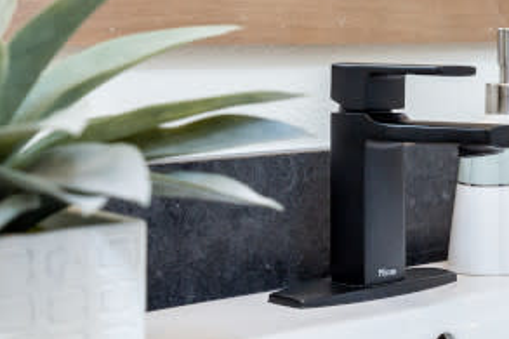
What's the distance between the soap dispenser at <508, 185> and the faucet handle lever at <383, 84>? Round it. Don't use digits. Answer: fourteen centimetres
